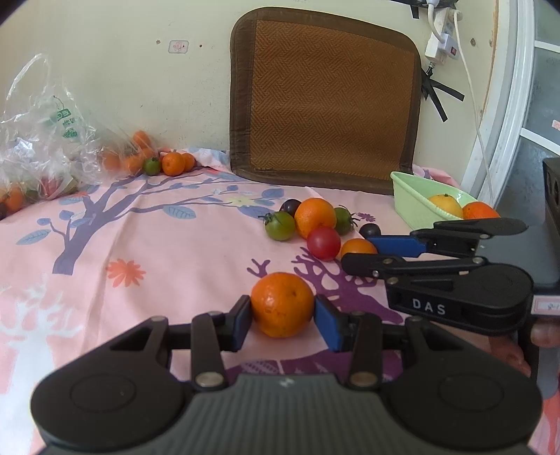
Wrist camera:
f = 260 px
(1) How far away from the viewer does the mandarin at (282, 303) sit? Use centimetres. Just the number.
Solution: 13.2
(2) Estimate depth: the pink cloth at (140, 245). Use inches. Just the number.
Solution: 7.9
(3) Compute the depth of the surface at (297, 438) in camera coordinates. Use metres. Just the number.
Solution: 0.041
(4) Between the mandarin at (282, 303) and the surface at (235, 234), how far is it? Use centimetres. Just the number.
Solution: 12.4
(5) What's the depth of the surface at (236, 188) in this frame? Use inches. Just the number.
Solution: 13.6
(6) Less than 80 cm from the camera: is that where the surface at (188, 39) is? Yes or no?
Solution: yes
